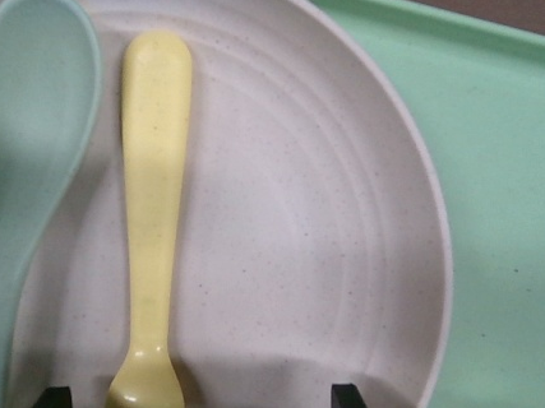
Coming at the spoon at (15,194) from the side opposite the gripper: is that from the left or right in the image?
Left.
Sweeping a ruler's edge top-to-bottom across the picture, which object does it meet first, the fork at (149,270) or the spoon at (15,194)?
The spoon.
To bring the spoon at (15,194) and the gripper together by moving only the gripper, which way should it go in the camera view: right or left?
Left.
